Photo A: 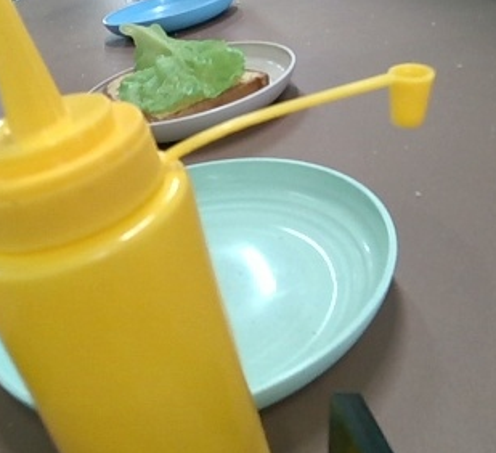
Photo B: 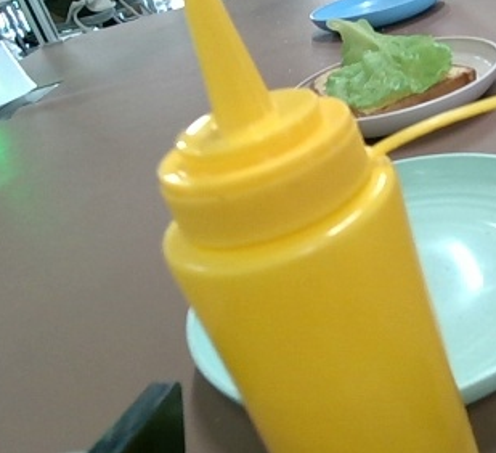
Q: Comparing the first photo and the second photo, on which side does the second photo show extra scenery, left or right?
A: left
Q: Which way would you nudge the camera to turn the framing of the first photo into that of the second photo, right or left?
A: left
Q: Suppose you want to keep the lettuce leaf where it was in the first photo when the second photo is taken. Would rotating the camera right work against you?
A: no
